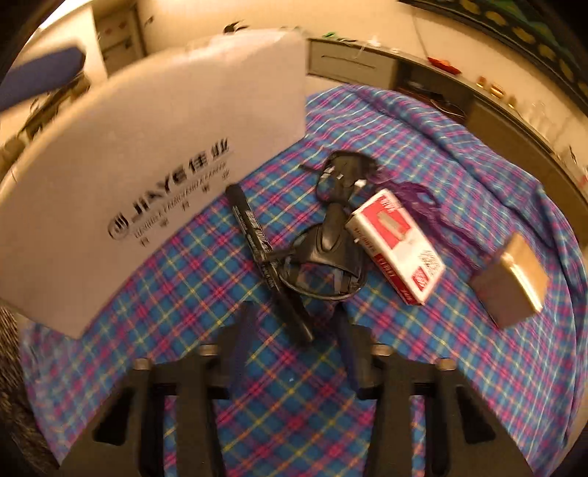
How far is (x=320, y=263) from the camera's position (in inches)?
4.61

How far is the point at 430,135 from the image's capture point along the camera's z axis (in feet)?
0.750

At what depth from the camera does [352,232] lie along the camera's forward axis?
0.128 m

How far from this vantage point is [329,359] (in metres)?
0.116

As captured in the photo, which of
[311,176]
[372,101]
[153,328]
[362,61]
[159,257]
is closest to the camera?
[153,328]

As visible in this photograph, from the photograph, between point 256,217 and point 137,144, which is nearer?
point 137,144

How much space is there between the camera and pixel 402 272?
0.393 feet

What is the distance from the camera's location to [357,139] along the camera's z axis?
0.224 metres

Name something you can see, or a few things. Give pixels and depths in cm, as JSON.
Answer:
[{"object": "box", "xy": [154, 154], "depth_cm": 10.6}, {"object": "plaid cloth", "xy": [294, 414], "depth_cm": 10.0}]

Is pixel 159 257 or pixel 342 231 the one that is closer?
pixel 342 231

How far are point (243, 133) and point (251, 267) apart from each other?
0.102 metres

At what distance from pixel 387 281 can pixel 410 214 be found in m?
0.053

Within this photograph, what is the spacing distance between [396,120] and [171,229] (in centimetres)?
30.9

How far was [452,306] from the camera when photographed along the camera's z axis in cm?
12.7

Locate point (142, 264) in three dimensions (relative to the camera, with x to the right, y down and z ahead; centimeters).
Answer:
(-11.6, 1.2, 14.5)

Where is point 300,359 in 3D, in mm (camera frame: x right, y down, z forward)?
(4, 63, 117)

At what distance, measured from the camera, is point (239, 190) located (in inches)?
6.78

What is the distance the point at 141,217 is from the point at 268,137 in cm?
12.3
